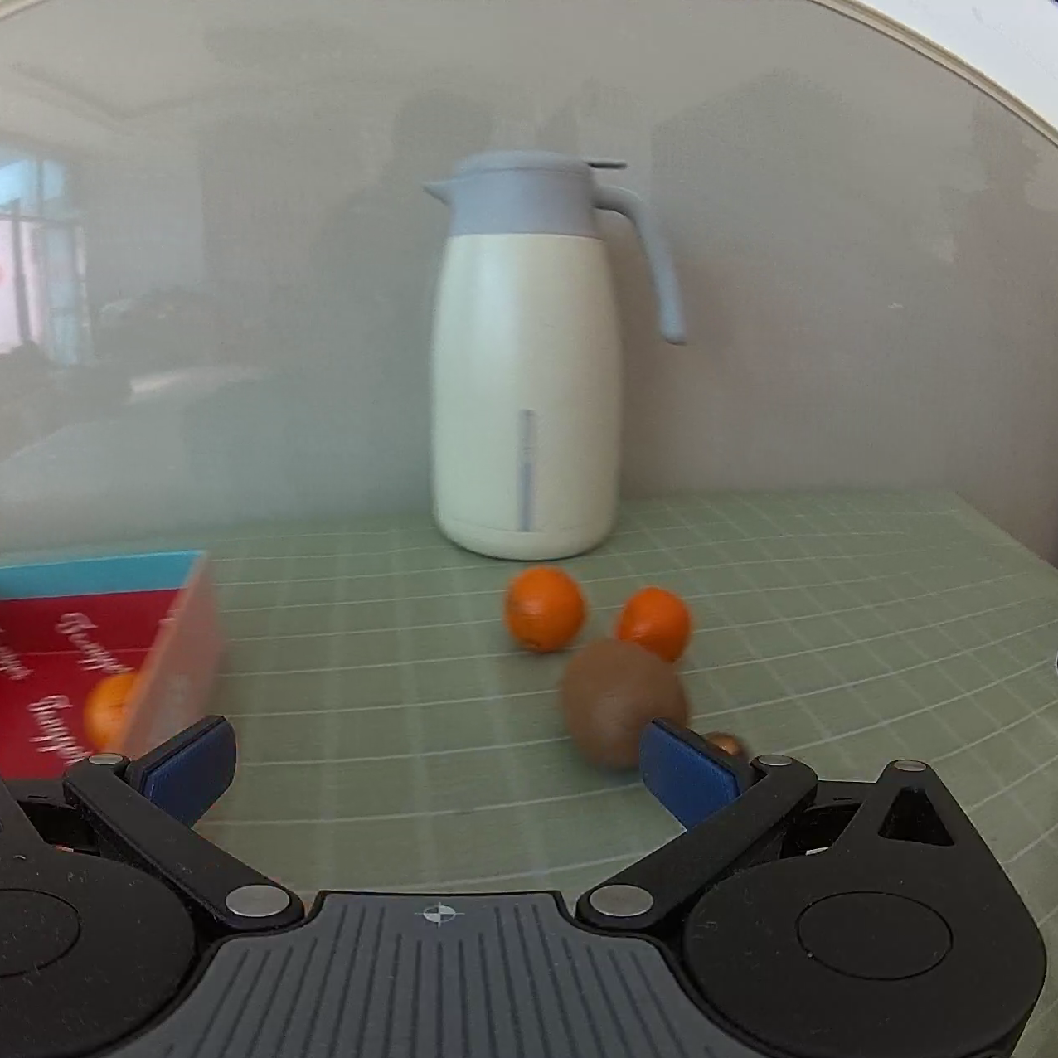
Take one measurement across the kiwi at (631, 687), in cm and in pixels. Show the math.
Physical span ≈ 4.8 cm
Endpoints: (570, 737), (665, 660)
Span in the image = √((665 − 570)² + (737 − 660)²) = 122 px
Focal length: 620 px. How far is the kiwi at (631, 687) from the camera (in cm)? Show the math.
Distance from the camera = focal length × physical span ÷ span in the image = 620 × 4.8 ÷ 122 = 24.4 cm
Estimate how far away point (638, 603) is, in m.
0.288
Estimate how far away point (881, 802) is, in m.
0.071
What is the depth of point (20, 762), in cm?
23.1
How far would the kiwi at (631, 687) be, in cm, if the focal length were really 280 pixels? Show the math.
Distance from the camera = focal length × physical span ÷ span in the image = 280 × 4.8 ÷ 122 = 11.0 cm
